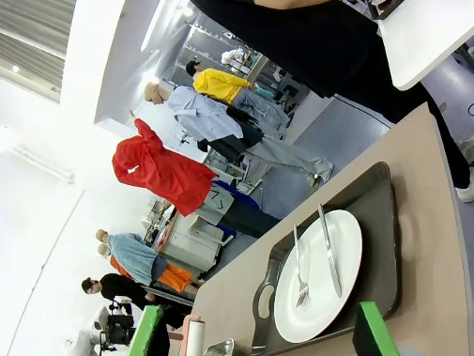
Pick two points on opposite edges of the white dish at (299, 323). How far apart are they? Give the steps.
Actual size ~ 25.6 cm
Edges: (289, 341), (347, 211)
Size in the image = sqrt((347 - 289)**2 + (341 - 211)**2) = 142 px
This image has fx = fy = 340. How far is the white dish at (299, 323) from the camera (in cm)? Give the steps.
Distance from the camera = focal length * actual size / size in the image = 340 * 25.6 / 142 = 61.3 cm
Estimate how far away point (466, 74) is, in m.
1.71
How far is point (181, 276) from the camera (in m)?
4.15
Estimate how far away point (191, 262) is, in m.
4.65
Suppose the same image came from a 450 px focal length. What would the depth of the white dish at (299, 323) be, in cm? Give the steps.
Distance from the camera = focal length * actual size / size in the image = 450 * 25.6 / 142 = 81.1 cm
